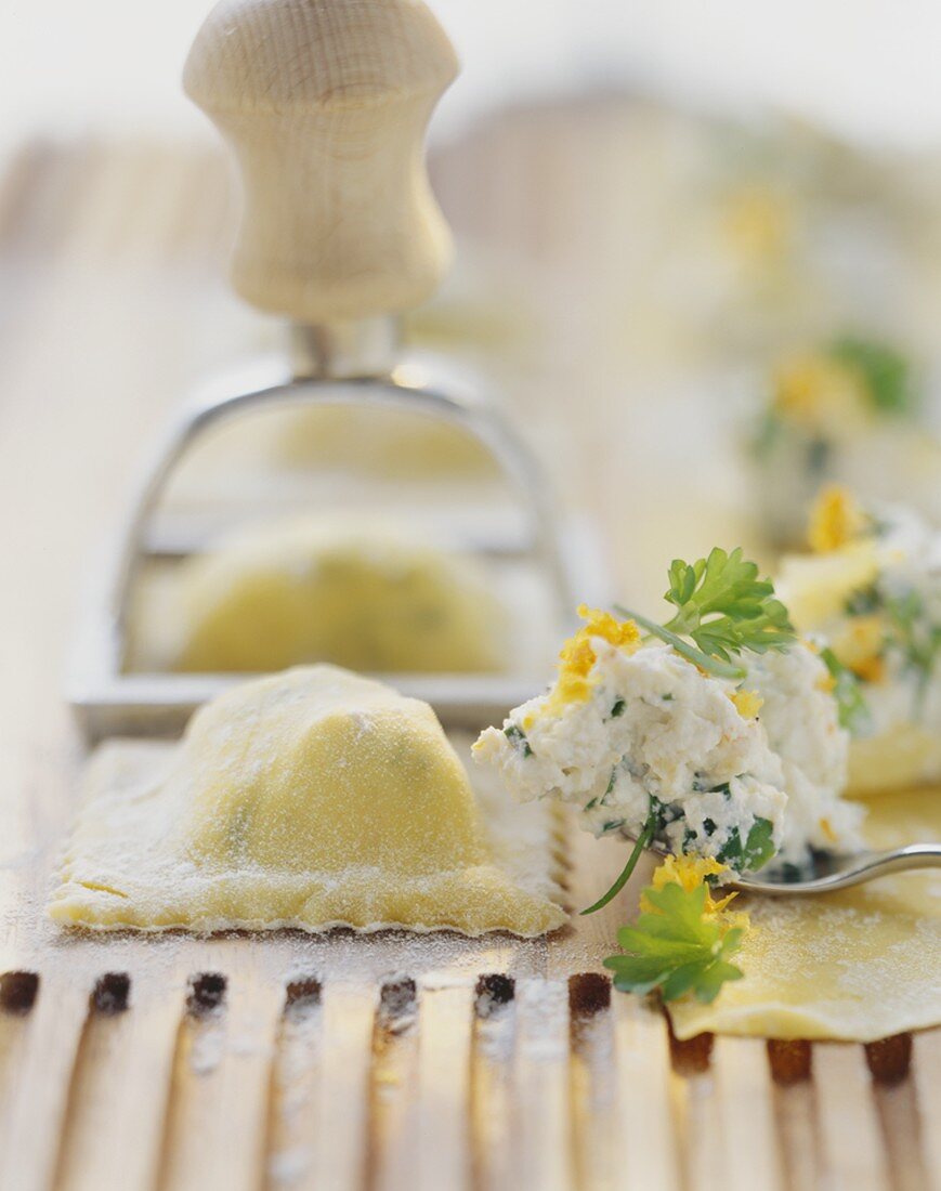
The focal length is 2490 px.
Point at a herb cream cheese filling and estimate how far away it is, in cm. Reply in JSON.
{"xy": [685, 749], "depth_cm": 28.5}
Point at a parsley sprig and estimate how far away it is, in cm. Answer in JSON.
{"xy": [719, 614], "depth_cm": 31.8}
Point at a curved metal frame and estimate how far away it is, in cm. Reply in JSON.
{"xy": [338, 393], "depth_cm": 35.5}
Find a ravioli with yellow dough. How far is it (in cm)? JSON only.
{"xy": [302, 823], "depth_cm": 29.9}
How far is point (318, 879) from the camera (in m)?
0.297
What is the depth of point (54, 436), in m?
0.454
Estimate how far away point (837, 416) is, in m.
0.433
